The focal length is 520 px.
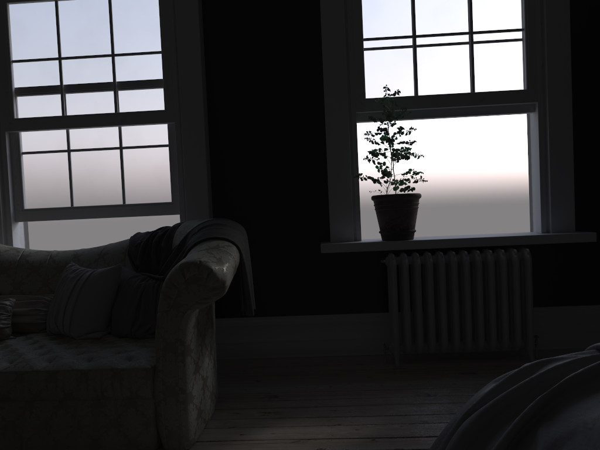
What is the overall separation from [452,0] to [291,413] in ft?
10.5

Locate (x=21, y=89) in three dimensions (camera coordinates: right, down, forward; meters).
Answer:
(-2.21, -1.16, 4.13)

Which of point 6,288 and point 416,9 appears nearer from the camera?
point 6,288

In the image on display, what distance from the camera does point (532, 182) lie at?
169 inches

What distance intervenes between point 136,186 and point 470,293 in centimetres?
270

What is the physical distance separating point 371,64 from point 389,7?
449mm

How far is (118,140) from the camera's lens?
13.7 ft

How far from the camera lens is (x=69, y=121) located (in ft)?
13.4

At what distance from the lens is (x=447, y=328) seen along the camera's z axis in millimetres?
3750

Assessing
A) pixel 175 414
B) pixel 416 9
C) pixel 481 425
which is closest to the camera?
pixel 481 425

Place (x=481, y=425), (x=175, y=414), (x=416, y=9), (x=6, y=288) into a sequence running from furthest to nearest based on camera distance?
(x=416, y=9), (x=6, y=288), (x=175, y=414), (x=481, y=425)

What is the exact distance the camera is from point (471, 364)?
3.76 meters

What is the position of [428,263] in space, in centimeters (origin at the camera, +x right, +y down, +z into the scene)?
(92, 20, 373)

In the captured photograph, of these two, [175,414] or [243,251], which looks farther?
[243,251]

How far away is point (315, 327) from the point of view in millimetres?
4152

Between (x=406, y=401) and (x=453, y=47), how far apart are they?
8.58 feet

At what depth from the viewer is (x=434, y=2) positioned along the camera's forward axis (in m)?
3.94

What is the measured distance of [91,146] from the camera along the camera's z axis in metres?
4.17

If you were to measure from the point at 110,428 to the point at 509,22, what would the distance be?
3835mm

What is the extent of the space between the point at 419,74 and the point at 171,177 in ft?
6.84

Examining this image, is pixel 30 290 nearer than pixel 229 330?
Yes

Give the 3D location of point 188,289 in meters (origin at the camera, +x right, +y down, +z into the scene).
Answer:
(-0.54, 0.26, 2.50)

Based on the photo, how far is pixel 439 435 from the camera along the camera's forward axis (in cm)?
179
